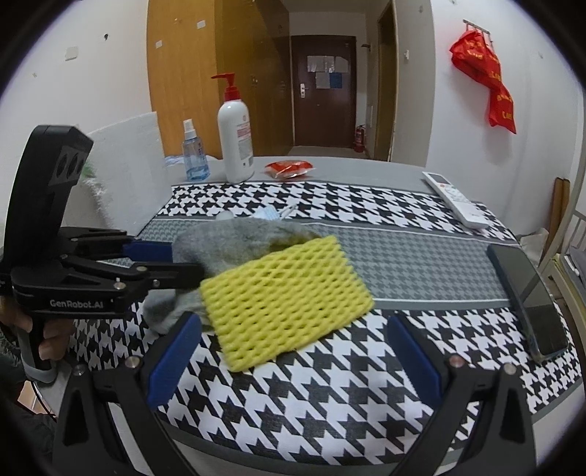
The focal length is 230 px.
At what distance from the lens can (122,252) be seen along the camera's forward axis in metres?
0.15

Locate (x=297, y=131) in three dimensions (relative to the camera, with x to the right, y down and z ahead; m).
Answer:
(0.074, -2.005, 3.461)

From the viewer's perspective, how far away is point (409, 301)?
166 millimetres

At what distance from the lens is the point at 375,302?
169 millimetres

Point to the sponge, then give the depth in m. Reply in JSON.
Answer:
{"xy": [286, 297], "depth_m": 0.149}

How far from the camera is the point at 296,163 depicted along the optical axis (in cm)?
36.2

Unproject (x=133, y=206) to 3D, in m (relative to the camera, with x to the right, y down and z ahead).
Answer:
(-0.220, -0.059, 0.249)

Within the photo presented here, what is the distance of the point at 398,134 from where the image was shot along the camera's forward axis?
1.55m

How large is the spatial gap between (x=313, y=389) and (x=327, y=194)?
0.27 metres

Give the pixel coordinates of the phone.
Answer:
[527, 297]

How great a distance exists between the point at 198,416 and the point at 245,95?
1.98 m

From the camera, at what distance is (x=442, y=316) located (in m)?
0.15

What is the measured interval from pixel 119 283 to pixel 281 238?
0.12m

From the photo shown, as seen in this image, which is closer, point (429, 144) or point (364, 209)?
point (364, 209)

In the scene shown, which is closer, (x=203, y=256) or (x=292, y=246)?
(x=203, y=256)

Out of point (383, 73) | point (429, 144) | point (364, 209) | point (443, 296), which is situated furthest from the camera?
point (383, 73)

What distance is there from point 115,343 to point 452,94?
1.52 metres

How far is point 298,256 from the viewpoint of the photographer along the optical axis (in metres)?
0.17

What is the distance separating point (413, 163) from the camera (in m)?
1.28
